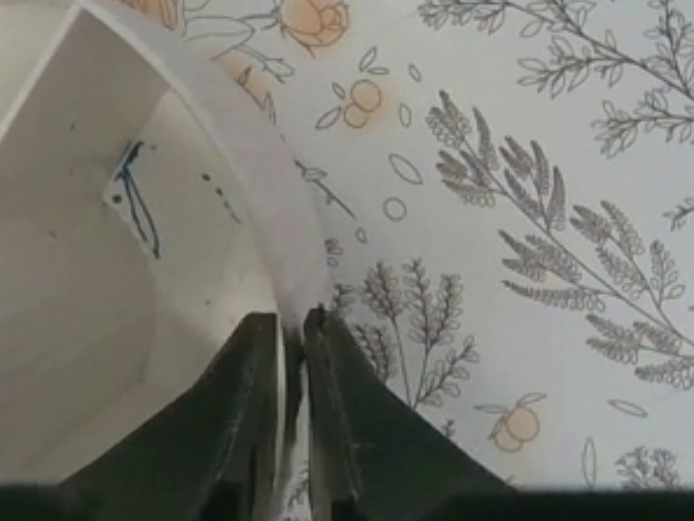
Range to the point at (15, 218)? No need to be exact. That's 0.17 m.
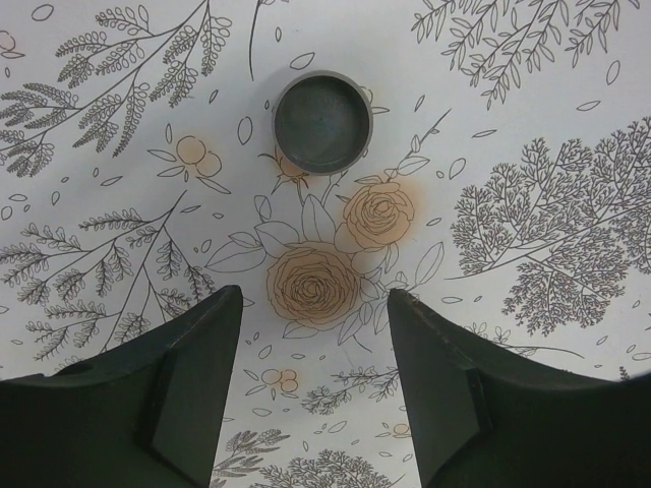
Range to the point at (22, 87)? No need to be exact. That's 0.14 m.
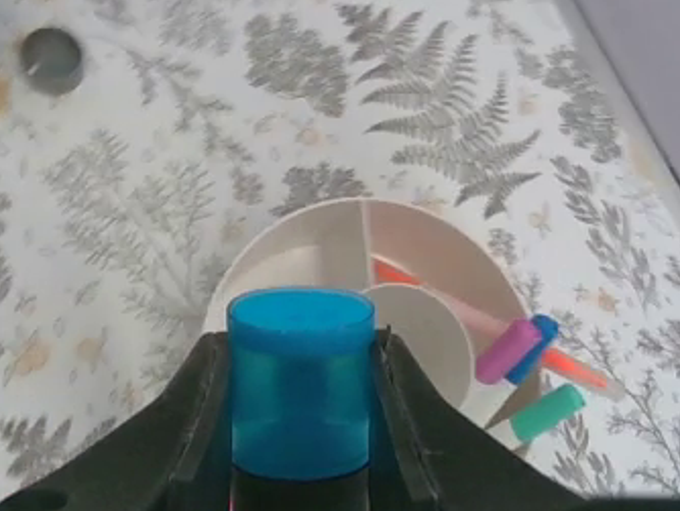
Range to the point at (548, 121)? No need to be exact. That's 0.50 m.
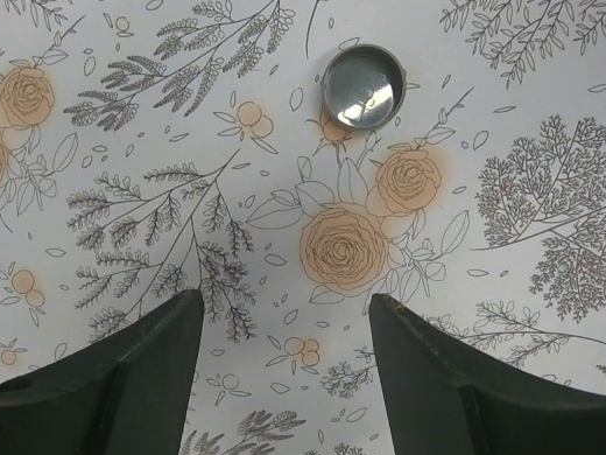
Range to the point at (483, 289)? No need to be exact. That's 0.20 m.
